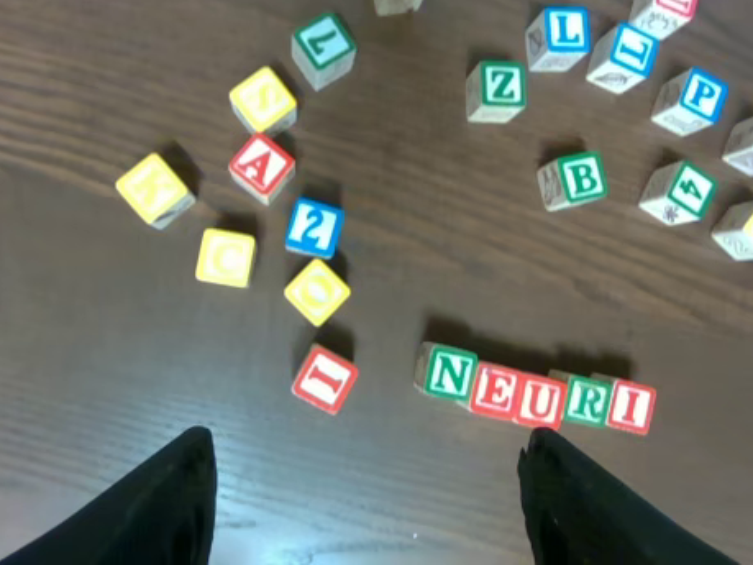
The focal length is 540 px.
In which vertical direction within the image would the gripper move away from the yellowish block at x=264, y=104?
Down.
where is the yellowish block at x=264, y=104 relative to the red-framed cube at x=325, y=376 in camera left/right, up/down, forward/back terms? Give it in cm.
Left by 3.7cm / up by 16.2cm / forward by 0.4cm.
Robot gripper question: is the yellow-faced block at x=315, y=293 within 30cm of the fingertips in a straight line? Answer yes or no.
Yes.
